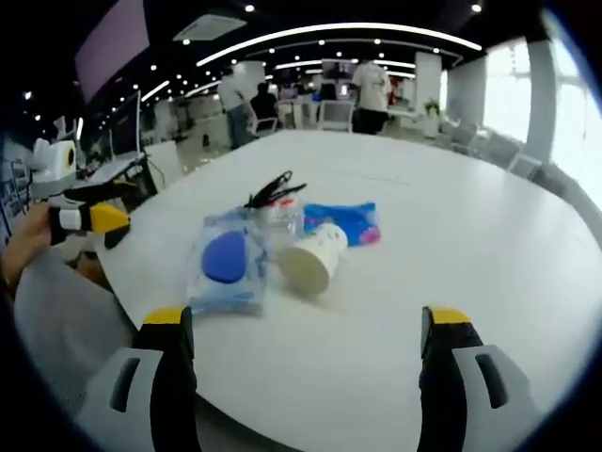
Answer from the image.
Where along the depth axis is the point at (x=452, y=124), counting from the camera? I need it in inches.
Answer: 81.0 in
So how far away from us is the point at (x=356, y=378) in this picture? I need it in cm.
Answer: 14.9 cm
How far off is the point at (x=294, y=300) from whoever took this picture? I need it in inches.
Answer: 9.2 in
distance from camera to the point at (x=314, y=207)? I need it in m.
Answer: 0.334 m
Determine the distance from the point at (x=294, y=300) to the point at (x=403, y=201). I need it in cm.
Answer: 32.6 cm
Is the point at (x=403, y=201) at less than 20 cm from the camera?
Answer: no
